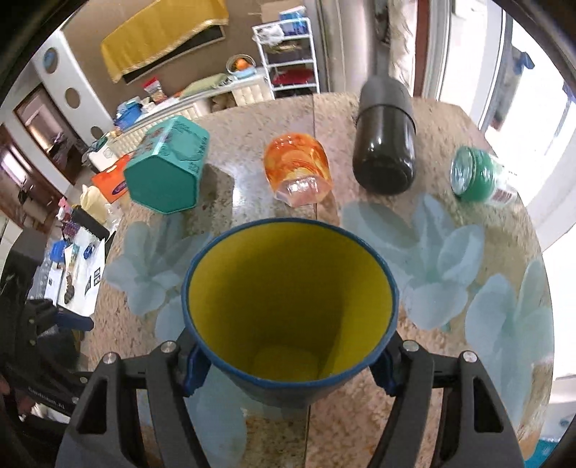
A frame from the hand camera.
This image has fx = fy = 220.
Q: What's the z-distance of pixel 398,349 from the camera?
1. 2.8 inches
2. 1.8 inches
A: 1. 2.8 inches
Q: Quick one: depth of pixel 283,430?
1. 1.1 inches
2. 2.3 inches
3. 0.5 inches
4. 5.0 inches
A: 4. 5.0 inches
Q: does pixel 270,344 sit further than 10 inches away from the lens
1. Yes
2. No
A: 2. No
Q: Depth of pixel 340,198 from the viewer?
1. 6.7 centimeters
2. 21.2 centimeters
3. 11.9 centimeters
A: 2. 21.2 centimeters
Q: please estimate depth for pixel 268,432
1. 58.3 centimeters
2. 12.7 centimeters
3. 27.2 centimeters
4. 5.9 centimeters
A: 2. 12.7 centimeters
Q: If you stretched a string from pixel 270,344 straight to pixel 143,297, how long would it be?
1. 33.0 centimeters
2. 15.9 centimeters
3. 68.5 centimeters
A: 2. 15.9 centimeters
